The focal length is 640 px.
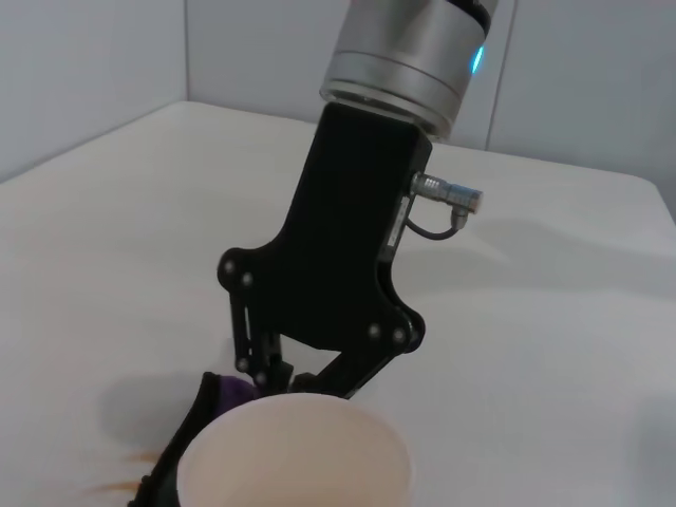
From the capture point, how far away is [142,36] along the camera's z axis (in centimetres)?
74.0

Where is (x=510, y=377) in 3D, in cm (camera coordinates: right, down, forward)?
(11.2, 7.5, 40.2)

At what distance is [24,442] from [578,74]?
68.0cm

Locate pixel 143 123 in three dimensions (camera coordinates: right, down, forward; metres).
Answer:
(-0.222, -0.158, 0.764)

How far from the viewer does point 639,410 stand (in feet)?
1.267

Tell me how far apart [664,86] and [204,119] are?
0.536 meters

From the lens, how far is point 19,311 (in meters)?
0.411

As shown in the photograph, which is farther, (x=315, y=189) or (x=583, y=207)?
(x=583, y=207)

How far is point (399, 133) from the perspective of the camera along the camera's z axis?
241 millimetres

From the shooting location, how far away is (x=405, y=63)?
0.784ft

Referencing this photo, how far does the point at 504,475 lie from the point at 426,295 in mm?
173

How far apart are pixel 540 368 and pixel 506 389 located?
0.036 meters

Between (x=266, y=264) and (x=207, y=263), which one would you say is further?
(x=207, y=263)

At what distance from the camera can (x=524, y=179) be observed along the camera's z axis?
28.56 inches

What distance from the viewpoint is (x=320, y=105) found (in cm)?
83.0

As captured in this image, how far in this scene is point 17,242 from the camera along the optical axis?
0.487 metres

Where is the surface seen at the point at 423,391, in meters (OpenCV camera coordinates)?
(0.054, 0.080, 0.381)

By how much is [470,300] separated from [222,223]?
21.9cm

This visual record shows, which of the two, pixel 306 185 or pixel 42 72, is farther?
pixel 42 72

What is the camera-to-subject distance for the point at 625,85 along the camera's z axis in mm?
738

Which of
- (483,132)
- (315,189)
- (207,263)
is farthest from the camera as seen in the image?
(483,132)

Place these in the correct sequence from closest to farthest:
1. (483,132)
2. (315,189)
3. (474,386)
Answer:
(315,189)
(474,386)
(483,132)

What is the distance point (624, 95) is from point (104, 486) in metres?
0.689
